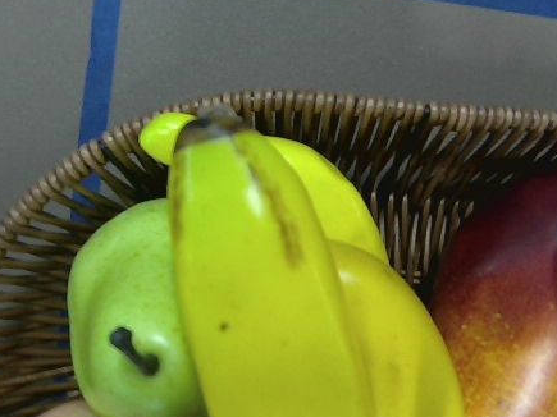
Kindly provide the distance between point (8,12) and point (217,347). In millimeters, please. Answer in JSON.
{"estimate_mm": 158}
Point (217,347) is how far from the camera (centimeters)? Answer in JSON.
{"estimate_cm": 12.3}
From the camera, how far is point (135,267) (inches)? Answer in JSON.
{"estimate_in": 6.1}
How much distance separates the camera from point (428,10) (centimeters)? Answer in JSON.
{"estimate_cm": 22.6}
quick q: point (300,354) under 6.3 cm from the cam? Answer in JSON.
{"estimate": false}
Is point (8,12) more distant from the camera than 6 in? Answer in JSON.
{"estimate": true}
